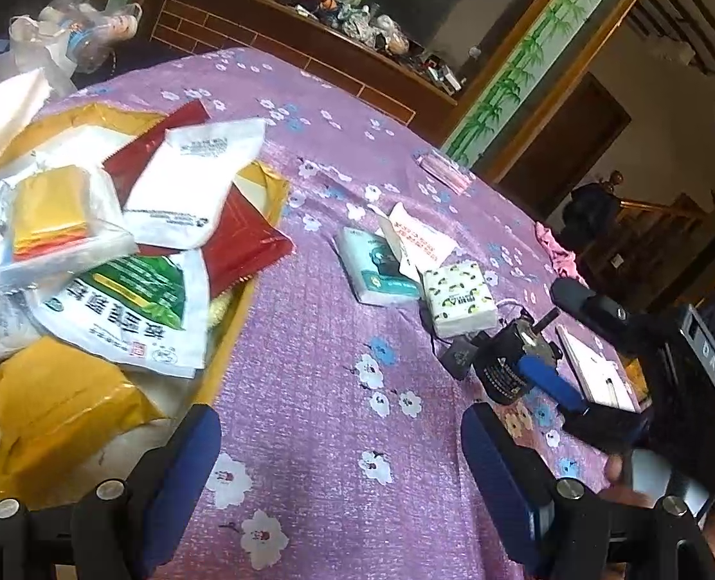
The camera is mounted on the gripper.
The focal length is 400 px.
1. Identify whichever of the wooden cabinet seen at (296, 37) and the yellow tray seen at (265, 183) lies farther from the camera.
The wooden cabinet.
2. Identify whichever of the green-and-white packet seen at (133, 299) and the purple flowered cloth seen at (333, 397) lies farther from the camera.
The purple flowered cloth.
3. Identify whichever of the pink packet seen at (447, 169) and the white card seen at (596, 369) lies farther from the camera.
The pink packet.
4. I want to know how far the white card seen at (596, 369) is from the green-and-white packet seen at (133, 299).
About 59.1 cm.
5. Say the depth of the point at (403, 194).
About 52.6 cm.
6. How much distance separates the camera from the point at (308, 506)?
About 17.3 cm.
